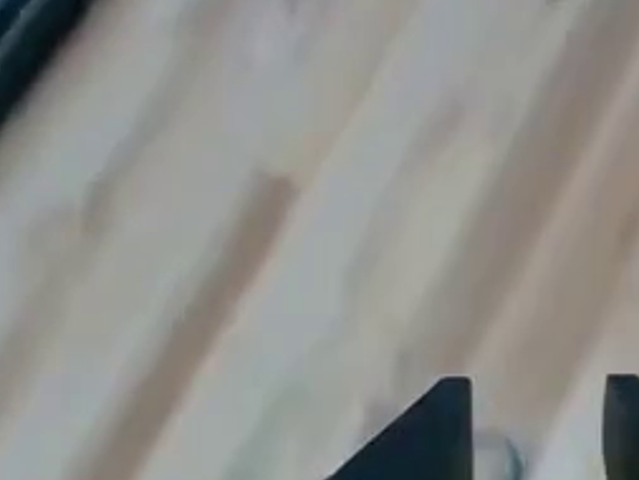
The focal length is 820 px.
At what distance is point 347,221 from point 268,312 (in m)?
0.060

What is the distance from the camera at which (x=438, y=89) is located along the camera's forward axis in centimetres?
43.4

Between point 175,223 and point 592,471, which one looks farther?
point 175,223

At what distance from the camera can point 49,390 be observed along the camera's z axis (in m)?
0.460

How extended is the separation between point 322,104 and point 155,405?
182 mm

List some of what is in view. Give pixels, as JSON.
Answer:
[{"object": "pale band", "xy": [496, 476]}]

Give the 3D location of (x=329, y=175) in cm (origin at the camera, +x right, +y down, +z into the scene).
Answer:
(0.7, -3.4, 44.0)

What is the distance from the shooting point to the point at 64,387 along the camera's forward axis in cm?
45.6

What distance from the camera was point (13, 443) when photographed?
455 mm

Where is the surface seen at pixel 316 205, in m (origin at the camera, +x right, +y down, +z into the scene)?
(0.001, -0.018, 0.436)

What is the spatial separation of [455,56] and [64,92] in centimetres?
25.6

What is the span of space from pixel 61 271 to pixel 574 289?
289 millimetres

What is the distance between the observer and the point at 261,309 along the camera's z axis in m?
0.425

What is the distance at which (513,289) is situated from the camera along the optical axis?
0.370 m

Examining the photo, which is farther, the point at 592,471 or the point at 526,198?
the point at 526,198

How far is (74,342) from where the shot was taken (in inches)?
18.33

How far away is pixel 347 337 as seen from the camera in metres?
0.397
